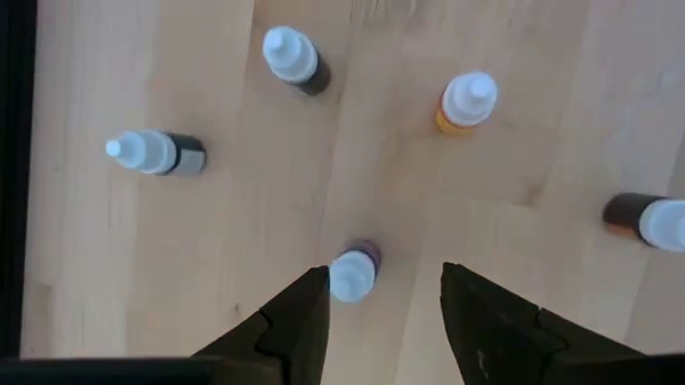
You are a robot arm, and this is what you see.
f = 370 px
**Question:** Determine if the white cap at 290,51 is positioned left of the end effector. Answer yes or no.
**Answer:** yes

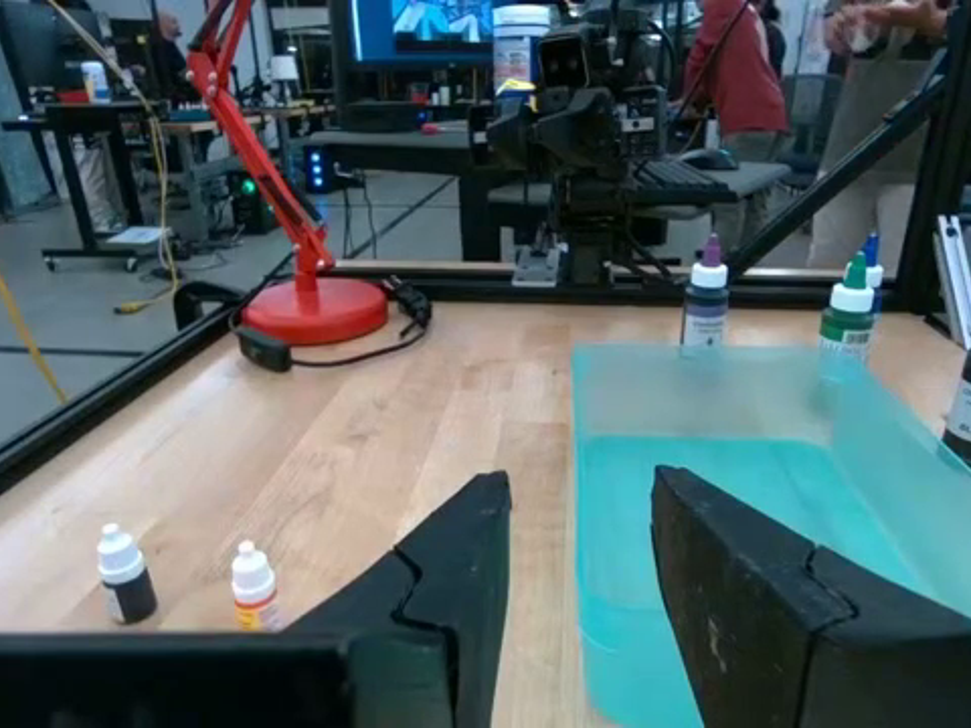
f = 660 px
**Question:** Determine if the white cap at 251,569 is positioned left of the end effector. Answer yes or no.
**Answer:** yes

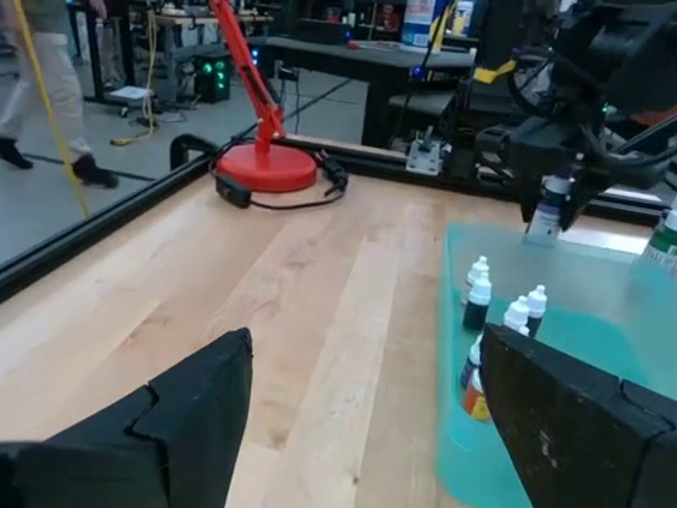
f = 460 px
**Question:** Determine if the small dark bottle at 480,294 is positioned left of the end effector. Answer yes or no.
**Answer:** no

